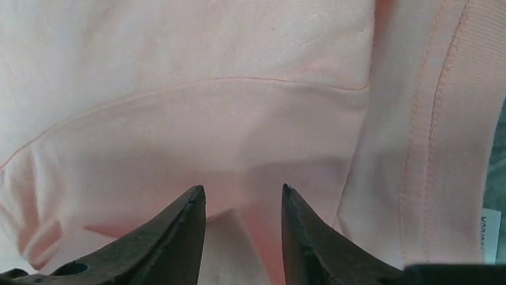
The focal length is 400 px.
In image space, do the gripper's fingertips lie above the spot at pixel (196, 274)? Yes.
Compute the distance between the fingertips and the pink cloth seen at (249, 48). Something like 2.2 inches.
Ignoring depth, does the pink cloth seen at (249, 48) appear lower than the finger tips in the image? No.
